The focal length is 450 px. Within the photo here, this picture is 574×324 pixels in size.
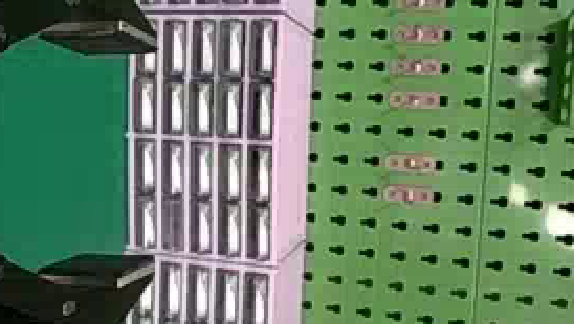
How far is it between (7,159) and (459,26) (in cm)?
59.7

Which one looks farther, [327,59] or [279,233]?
[327,59]

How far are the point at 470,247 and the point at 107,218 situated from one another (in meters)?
0.523

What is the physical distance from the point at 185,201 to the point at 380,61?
356 mm

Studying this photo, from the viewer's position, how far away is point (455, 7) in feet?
2.134

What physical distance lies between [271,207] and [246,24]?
0.241m

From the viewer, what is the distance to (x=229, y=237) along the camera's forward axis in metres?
0.632

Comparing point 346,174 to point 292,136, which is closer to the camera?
point 292,136

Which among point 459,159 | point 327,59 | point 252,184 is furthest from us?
point 327,59

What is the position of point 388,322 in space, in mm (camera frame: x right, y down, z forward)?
(165, 262, 721)

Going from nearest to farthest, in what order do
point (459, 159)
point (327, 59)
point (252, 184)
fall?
point (252, 184)
point (459, 159)
point (327, 59)

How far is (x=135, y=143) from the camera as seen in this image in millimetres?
658

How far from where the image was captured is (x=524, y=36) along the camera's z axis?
2.043ft

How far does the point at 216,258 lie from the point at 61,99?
0.271 metres

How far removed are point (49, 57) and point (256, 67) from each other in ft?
0.754

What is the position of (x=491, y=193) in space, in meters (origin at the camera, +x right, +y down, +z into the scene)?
(0.310, 0.048, 0.654)

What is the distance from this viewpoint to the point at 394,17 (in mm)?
681

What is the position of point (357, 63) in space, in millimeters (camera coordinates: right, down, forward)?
(111, -156, 705)

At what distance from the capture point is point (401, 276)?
70.9 centimetres

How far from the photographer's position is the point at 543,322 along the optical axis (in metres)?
0.644

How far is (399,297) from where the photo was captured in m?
0.712

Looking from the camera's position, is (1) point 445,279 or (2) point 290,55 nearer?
(2) point 290,55

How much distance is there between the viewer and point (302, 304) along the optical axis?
78.2 cm
